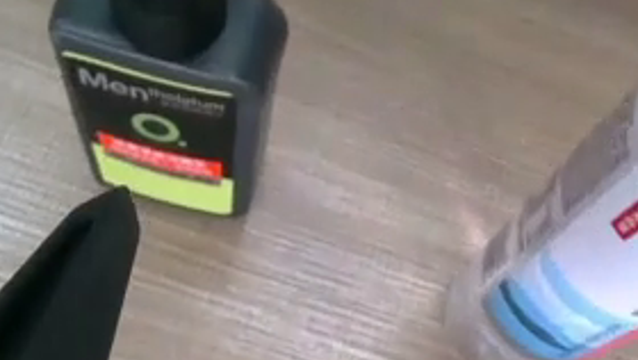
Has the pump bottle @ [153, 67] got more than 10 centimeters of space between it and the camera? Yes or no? yes
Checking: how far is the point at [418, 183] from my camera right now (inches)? approx. 13.1 inches
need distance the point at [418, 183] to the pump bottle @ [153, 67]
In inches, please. approx. 5.8 inches
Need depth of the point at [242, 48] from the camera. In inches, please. approx. 8.9 inches
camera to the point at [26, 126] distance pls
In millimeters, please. approx. 316 millimeters
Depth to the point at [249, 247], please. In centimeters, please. approx. 30.9 centimeters
